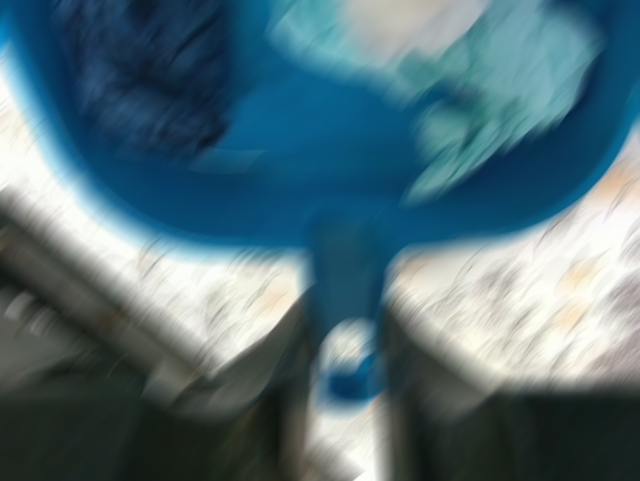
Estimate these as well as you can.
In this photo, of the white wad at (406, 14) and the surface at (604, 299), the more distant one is the surface at (604, 299).
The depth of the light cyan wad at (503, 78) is 86 millimeters.
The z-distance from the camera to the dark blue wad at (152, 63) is 98 millimeters.
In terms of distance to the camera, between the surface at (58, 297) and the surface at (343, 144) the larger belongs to the surface at (58, 297).
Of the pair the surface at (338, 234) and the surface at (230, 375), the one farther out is the surface at (338, 234).
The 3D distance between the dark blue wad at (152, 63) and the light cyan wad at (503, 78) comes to 70 millimeters.
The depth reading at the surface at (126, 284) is 173 millimeters.
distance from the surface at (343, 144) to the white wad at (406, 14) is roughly 46 millimeters
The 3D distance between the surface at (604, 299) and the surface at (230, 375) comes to 180 millimeters.
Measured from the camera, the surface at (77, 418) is 34 millimeters away.
